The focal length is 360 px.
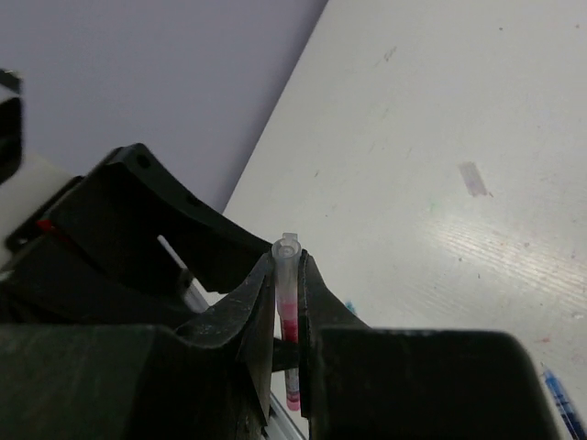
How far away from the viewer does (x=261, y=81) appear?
745 millimetres

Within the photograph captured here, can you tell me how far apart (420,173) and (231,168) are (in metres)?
0.440

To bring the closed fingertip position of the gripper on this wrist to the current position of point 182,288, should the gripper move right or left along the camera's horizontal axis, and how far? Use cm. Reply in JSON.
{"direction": "left", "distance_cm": 6.6}

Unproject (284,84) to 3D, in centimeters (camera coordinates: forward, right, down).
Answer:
(77.6, -3.5, -28.7)

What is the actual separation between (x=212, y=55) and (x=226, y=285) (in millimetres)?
583

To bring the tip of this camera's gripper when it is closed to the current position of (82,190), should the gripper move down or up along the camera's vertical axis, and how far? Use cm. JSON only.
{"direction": "up", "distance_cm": 3.1}

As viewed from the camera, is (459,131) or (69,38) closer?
(459,131)

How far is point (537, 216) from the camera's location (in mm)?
339

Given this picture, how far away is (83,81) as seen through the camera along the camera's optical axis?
574mm

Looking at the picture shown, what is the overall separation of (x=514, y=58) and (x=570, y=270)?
0.249 meters

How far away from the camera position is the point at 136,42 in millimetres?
598

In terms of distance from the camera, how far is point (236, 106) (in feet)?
2.402

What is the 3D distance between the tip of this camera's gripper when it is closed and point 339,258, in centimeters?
35.5

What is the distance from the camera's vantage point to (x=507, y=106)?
0.396 meters

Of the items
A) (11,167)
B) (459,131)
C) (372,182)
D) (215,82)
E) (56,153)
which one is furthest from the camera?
(215,82)

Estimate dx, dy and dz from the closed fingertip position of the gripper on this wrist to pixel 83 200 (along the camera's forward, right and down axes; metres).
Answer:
(0.013, -0.094, -0.027)

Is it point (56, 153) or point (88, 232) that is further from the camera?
point (56, 153)

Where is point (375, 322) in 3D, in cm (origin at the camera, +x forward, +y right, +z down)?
(42.6, 8.8, 12.3)

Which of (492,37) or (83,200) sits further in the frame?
(492,37)

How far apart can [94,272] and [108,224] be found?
0.118 ft

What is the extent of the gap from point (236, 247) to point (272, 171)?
1.630 ft

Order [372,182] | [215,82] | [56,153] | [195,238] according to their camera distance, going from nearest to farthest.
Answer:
[195,238]
[372,182]
[56,153]
[215,82]

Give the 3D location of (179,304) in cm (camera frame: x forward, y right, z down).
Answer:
(20.6, -7.0, 5.0)

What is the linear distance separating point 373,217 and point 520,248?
0.592 feet

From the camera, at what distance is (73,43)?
55.2 centimetres

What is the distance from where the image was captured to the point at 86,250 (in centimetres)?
16.0

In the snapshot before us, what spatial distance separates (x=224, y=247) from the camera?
198 millimetres
